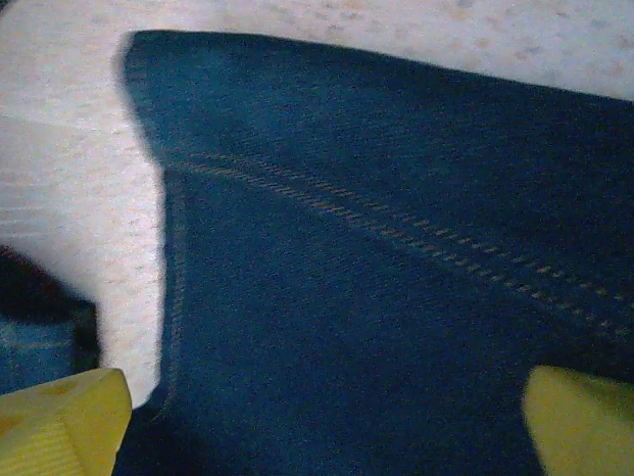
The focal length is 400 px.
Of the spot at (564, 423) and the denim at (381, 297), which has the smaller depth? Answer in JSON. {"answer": "spot at (564, 423)"}
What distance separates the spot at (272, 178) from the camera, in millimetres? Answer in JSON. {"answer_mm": 137}
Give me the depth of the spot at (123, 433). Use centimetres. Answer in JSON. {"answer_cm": 9.3}
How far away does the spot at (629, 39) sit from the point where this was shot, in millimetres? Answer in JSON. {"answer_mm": 78}
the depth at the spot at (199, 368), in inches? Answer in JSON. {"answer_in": 7.1}
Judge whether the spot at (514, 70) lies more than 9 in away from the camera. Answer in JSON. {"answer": false}
